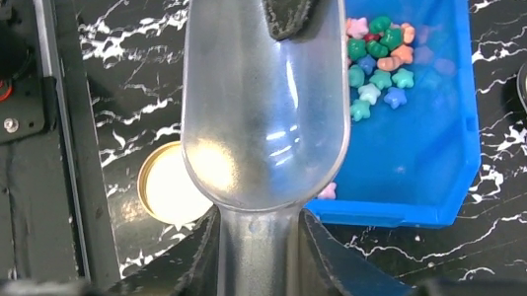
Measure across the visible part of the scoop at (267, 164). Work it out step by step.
Actual size ≈ 5.6 cm
Endpoints: (186, 164), (339, 164)
Size in pixels = 339 - 186 = 153 px
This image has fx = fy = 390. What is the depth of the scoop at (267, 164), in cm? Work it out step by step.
Depth = focal length × actual size / size in pixels = 390 × 5.6 / 153 = 14.3 cm
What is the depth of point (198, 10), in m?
0.149
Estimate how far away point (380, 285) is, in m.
0.076
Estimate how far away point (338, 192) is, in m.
0.384
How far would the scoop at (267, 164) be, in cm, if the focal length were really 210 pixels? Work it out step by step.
Depth = focal length × actual size / size in pixels = 210 × 5.6 / 153 = 7.7 cm
